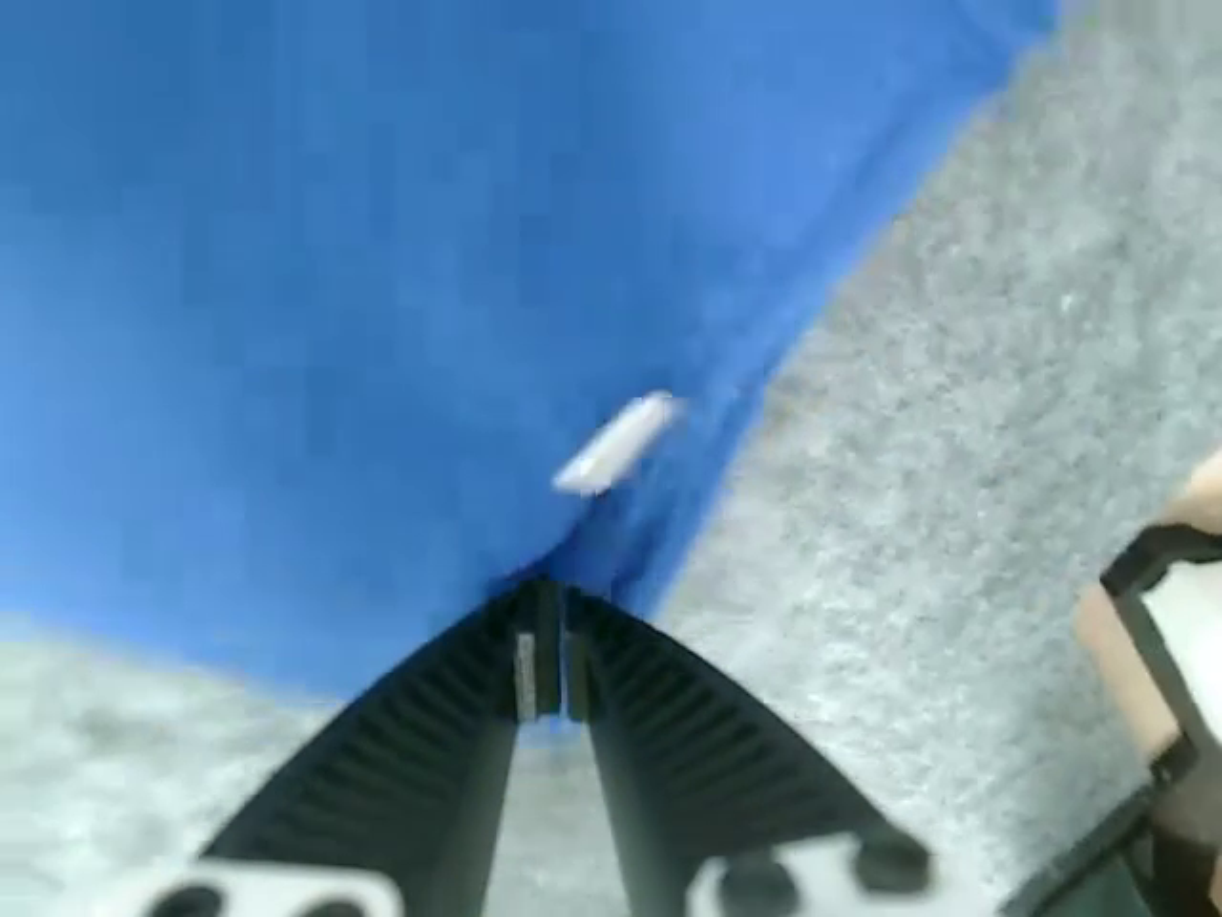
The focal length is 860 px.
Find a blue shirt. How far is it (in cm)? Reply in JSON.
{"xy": [384, 287], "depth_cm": 12.8}
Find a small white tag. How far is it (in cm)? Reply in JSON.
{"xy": [621, 446], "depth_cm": 13.6}
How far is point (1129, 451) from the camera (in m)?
0.149
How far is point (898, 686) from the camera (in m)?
0.180
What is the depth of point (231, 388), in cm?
13.7
